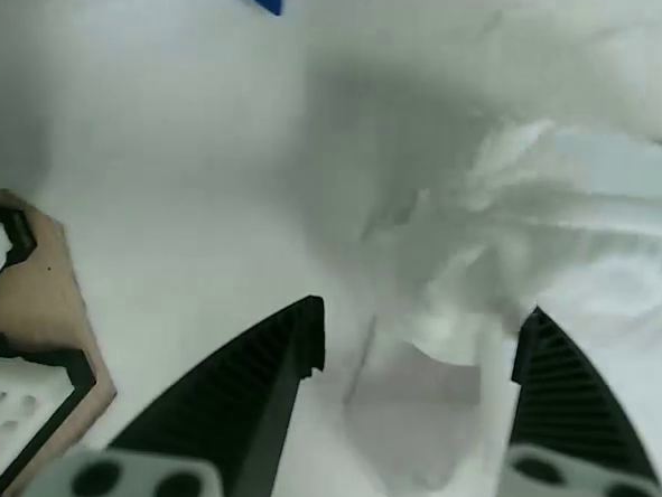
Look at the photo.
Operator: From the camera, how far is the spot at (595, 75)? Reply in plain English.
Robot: The camera is 188 millimetres from the spot at (595, 75).
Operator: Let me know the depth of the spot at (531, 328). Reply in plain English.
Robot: Its depth is about 115 millimetres.
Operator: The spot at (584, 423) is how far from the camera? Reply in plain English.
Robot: It's roughly 86 millimetres from the lens.
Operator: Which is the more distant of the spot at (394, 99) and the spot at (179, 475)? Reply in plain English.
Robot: The more distant is the spot at (394, 99).
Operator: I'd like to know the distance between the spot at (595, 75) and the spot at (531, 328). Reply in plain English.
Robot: roughly 122 millimetres
